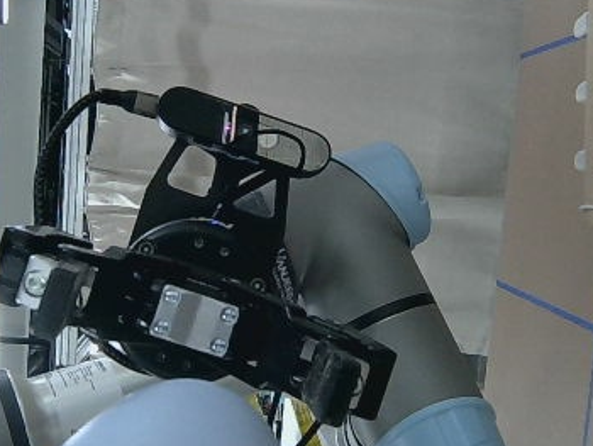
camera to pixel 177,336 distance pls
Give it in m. 0.31
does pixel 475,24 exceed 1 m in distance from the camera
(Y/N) Y
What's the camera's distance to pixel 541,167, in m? 1.25
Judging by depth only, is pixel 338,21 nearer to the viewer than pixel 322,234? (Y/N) N
